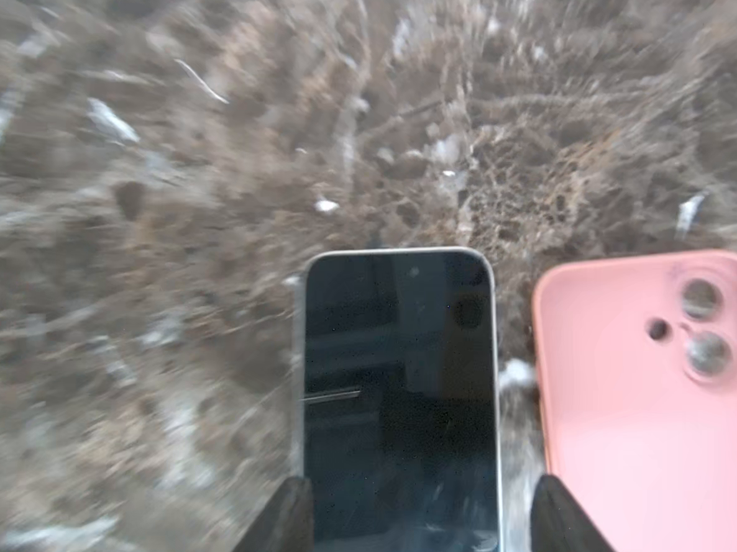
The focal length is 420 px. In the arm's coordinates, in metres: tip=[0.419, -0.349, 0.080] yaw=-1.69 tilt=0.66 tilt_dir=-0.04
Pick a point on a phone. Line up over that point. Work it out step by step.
Phone: pixel (396, 448)
Spot straight below the gripper: (427, 450)
Gap right in the picture ≈ -0.011 m
Gap up in the picture ≈ 0.001 m
Picture right, in the arm's axes = (cos(yaw), sin(yaw)) = (cos(-1.69), sin(-1.69)) = (-0.119, -0.993)
Picture up, in the arm's axes = (-sin(yaw), cos(yaw)) = (0.993, -0.119)
Move = gap right · picture right + gap up · picture up = -0.011 · (-0.119, -0.993) + 0.001 · (0.993, -0.119) = (0.002, 0.011) m
Target = tip + move = (0.419, -0.349) + (0.002, 0.011) = (0.421, -0.338) m
Distance to move = √(0.002² + 0.011²) = 0.011 m
Lined up already (within 0.02 m)? 0.011 < 0.02, so yes
